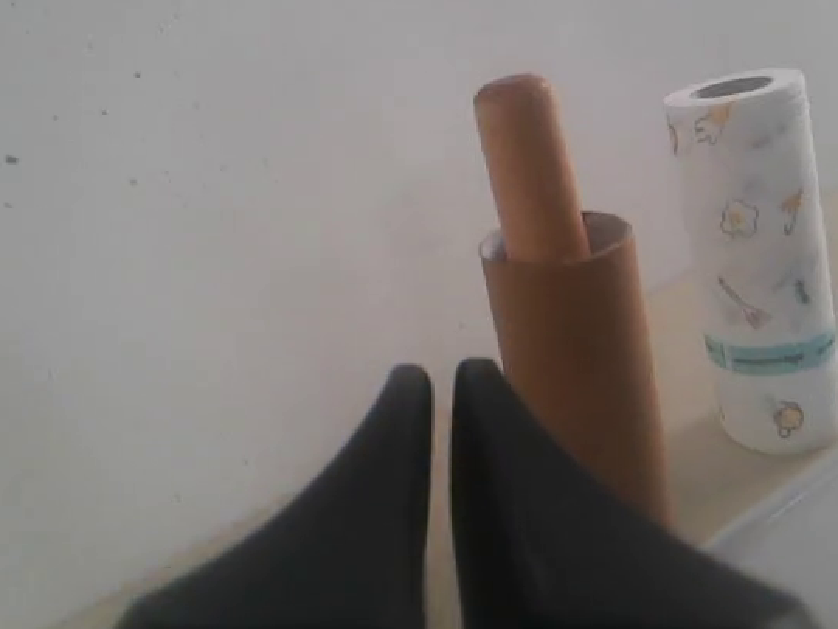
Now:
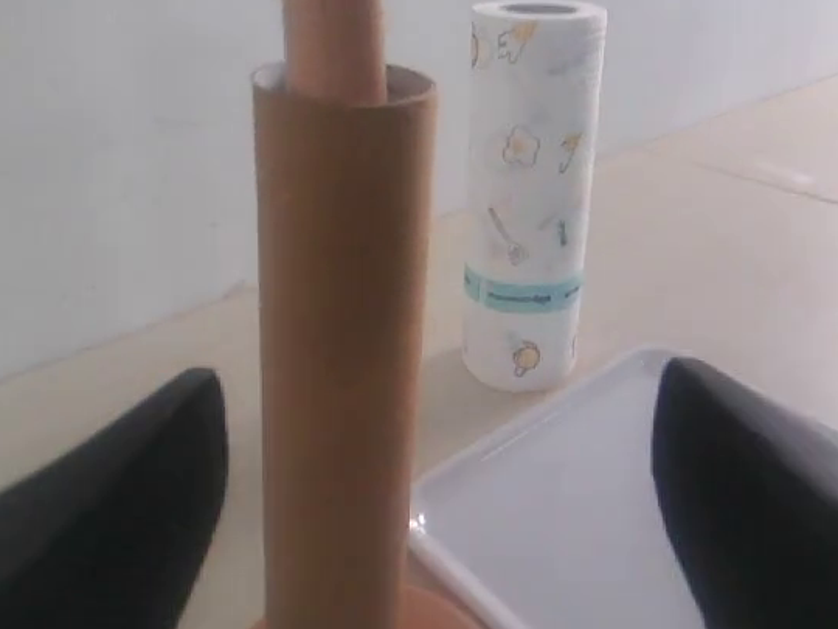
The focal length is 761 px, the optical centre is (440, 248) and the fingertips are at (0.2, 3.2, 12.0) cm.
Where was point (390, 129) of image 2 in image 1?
[596, 274]
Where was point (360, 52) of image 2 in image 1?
[561, 220]
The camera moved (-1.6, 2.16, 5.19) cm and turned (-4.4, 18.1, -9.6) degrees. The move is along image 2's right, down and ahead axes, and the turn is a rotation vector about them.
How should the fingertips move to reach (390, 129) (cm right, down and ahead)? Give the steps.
Match in image 1: (596, 274)
Lens distortion: small
Without the rotation = (596, 274) rotated by (4.4, -18.1, 9.6) degrees = (353, 221)
Shift in y = 221 − 129 = 92 px
Pixels from centre = 221 − 248 = -27 px
Depth = (focal length × move down − pixels from centre × move ahead) ÷ shift = (761 × 2.16 − (-27) × 5.19) ÷ 92 = (1643.76 − (-140.13)) ÷ 92 = 1783.89 ÷ 92 = 19.4 cm
Right of the camera = (x − centre x) × depth ÷ focal length = (390 − 440) × 19.4 ÷ 761 = -1.3 cm
Down from the camera = (y − centre y) × depth ÷ focal length = (129 − 248) × 19.4 ÷ 761 = -3.0 cm
Offset = (right, down, depth) − fingertips = (-1.3, -3.0, 19.4) − (0.2, 3.2, 12.0) = (-1.5, -6.2, 7.4) cm
Is that point where the fingertips would close? no
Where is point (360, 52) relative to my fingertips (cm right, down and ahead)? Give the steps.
Match in image 1: (561, 220)
Lens distortion: small
Without the rotation = (561, 220) rotated by (4.4, -18.1, 9.6) degrees = (328, 161)
Shift in y = 161 − 52 = 109 px
Pixels from centre = 161 − 248 = -87 px
Depth = (focal length × move down − pixels from centre × move ahead) ÷ shift = (761 × 2.16 − (-87) × 5.19) ÷ 109 = (1643.76 − (-451.53)) ÷ 109 = 2095.29 ÷ 109 = 19.2 cm
Right of the camera = (x − centre x) × depth ÷ focal length = (360 − 440) × 19.2 ÷ 761 = -2.0 cm
Down from the camera = (y − centre y) × depth ÷ focal length = (52 − 248) × 19.2 ÷ 761 = -4.9 cm
Offset = (right, down, depth) − fingertips = (-2.0, -4.9, 19.2) − (0.2, 3.2, 12.0) = (-2.2, -8.1, 7.2) cm
Is that point where the fingertips would close? no
